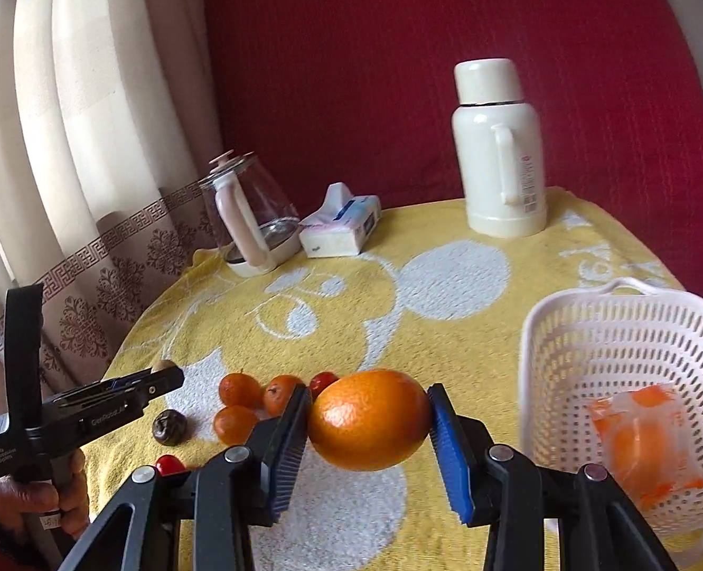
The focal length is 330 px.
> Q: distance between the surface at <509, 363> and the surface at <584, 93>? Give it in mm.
909 millimeters
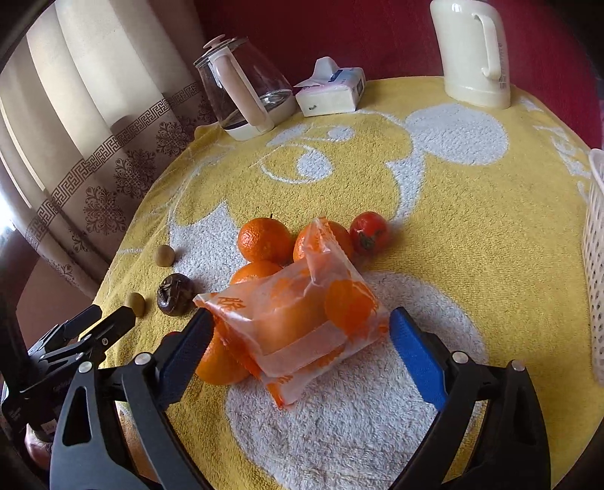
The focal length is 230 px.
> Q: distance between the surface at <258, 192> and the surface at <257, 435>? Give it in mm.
228 millimeters
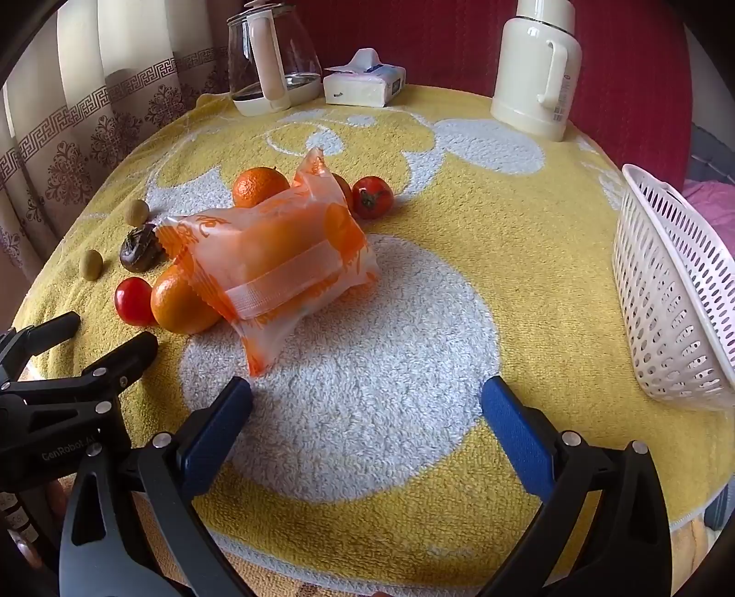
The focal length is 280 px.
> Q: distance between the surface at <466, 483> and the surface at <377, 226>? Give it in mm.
147 millimeters
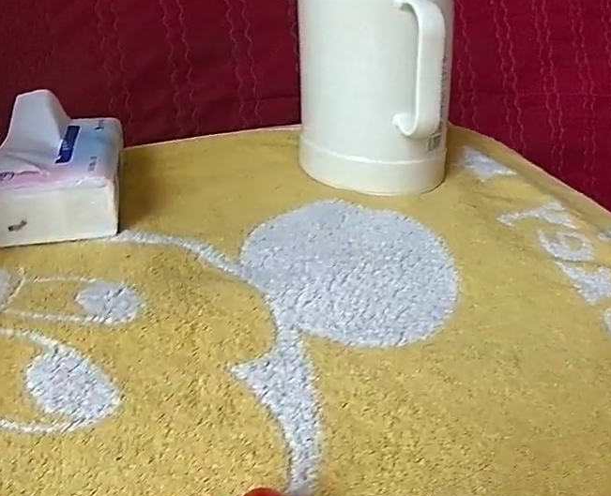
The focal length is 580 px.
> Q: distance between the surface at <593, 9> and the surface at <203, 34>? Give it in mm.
825 millimeters
